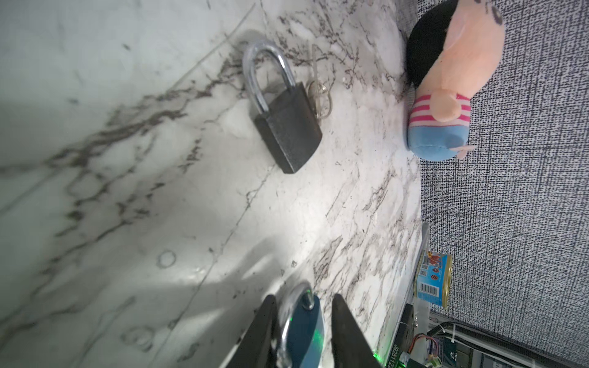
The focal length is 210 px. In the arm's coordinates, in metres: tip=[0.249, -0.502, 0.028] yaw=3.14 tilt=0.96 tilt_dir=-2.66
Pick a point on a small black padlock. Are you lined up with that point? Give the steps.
Small black padlock: at (287, 125)
Where the gripper would land if it went straight down: (273, 293)
Offset right in the image ≈ 0.000 m
Offset up in the image ≈ 0.077 m
Image right, in the arm's axes = (cos(yaw), sin(yaw)) = (cos(3.14), sin(3.14)) = (-1.000, 0.002)
Image up, in the arm's axes = (-sin(yaw), cos(yaw)) = (-0.002, -1.000)
Move = offset right * image right + offset up * image up = 0.000 * (-1.000, 0.002) + 0.077 * (-0.002, -1.000) = (0.000, -0.077) m
Target = tip + move = (0.249, -0.502) + (0.000, -0.077) = (0.249, -0.579) m
Length of the move = sqrt(0.000^2 + (-0.077)^2) = 0.077 m
Lined up (within 0.02 m)? 0.077 >= 0.02, so no
